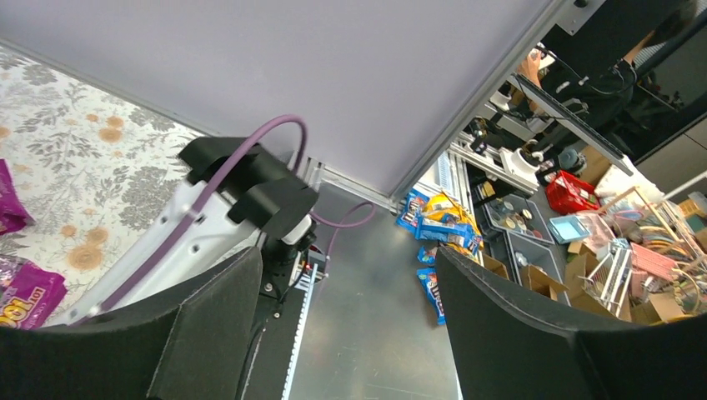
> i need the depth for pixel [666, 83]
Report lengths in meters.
Around 3.892 m
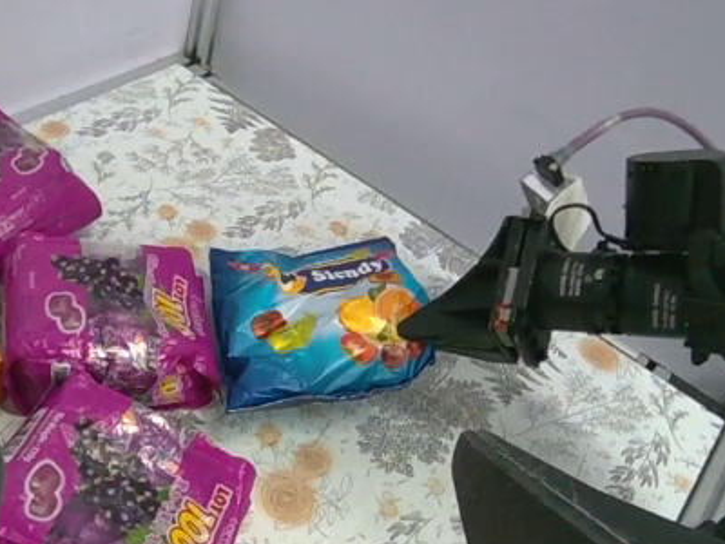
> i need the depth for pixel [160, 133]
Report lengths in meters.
Around 0.833 m
